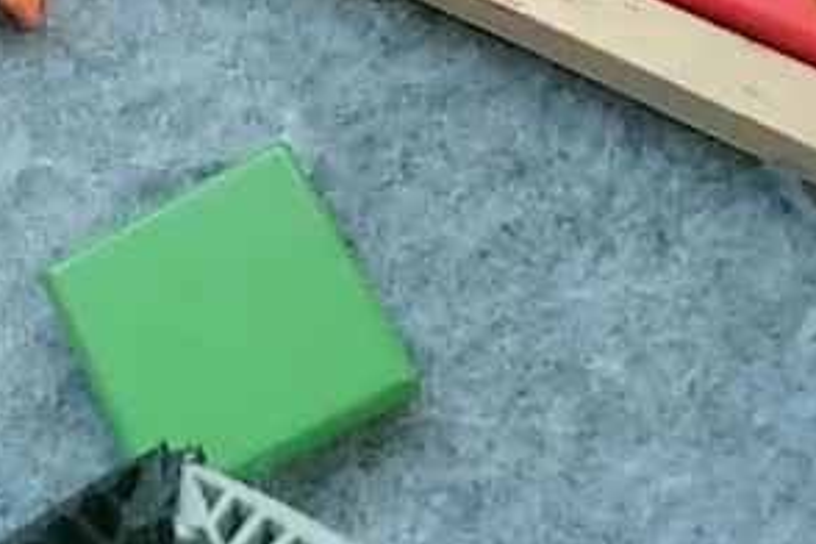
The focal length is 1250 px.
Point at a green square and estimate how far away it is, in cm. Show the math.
Location: (234, 312)
Edge pixels: (97, 399), (355, 264)
Span in the image = √((355 - 97)² + (399 - 264)²) = 291 px
True span ≈ 3.5 cm
Distance = focal length · true span / span in the image = 1250 · 3.5 / 291 = 15.0 cm
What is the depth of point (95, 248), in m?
0.156
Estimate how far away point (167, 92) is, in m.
0.171
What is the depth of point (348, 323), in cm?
14.8
